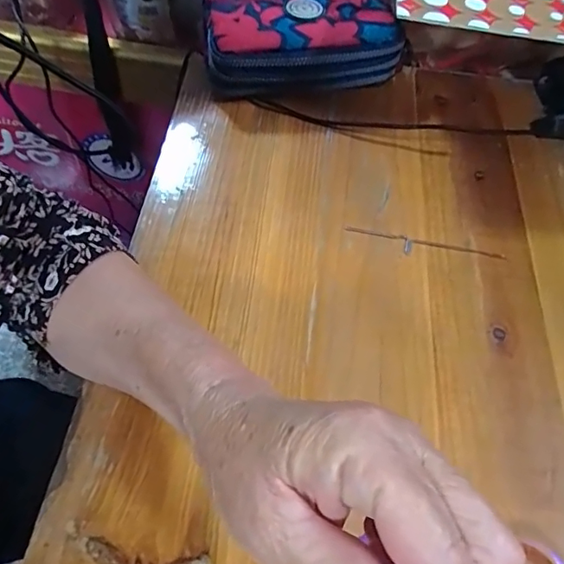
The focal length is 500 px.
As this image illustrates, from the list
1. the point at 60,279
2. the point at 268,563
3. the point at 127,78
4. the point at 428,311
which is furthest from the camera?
the point at 127,78

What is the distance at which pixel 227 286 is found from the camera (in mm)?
362

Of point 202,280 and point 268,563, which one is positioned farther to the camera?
point 202,280

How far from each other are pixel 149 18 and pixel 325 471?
1.858ft

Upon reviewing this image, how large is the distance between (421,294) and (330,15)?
0.275 meters

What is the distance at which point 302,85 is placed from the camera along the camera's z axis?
45.0cm

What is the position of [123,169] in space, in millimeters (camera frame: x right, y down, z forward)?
(-226, -160, 713)

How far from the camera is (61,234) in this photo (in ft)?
0.976

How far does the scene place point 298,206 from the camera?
39.6 centimetres

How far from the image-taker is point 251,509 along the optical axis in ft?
0.531

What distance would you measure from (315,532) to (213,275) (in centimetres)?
23.1

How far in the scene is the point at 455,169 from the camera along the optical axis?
436 mm

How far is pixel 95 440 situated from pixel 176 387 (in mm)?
113

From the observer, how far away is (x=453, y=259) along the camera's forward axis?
0.381 meters

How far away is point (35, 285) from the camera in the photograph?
0.290m

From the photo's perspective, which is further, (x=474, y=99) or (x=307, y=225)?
(x=474, y=99)

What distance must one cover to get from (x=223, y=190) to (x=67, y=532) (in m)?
0.259

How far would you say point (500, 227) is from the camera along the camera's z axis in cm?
39.7

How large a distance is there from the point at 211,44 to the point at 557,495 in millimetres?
426

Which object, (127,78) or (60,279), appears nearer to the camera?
(60,279)

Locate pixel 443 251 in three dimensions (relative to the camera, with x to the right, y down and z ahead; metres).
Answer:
(0.124, -0.024, 0.384)

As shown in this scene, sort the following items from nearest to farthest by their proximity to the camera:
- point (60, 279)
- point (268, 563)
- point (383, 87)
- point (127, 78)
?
point (268, 563), point (60, 279), point (383, 87), point (127, 78)

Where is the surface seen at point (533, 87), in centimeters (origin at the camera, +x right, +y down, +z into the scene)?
(25.1, -19.4, 49.5)
